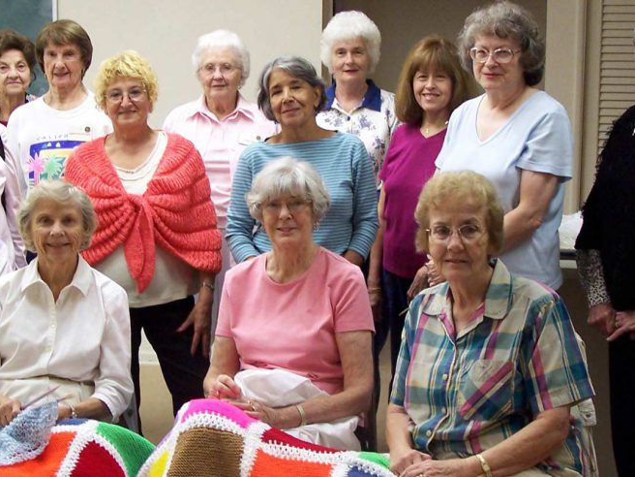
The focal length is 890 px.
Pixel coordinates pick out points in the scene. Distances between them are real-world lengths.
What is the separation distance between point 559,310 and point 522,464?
31 cm

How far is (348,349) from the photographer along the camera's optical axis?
2.16 meters

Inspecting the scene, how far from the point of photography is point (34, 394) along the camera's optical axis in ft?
7.15

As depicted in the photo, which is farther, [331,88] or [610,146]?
[331,88]

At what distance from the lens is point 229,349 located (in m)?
2.26

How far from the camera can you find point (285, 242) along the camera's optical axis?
2.19 metres

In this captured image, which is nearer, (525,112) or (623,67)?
(525,112)

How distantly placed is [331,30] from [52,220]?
1.24 meters

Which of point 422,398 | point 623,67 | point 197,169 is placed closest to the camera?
point 422,398

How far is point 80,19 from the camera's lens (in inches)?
172

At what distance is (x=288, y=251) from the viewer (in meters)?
2.21

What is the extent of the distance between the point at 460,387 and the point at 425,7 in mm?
4363

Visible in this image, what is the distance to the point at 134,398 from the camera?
238cm

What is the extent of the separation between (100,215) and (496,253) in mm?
1208

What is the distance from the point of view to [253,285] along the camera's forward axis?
2257mm

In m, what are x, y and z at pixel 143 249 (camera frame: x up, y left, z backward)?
(-0.03, 0.50, -2.56)

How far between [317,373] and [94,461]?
56 cm

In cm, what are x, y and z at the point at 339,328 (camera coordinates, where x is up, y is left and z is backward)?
(-22, -5, -217)

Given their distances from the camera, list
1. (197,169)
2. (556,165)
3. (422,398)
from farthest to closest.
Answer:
(197,169), (556,165), (422,398)

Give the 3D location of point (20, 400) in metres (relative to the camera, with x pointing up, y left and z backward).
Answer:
(-0.40, 0.73, -2.17)

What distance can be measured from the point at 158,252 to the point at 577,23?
2.40 metres

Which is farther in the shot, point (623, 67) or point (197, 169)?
point (623, 67)

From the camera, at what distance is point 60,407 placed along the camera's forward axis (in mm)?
2110
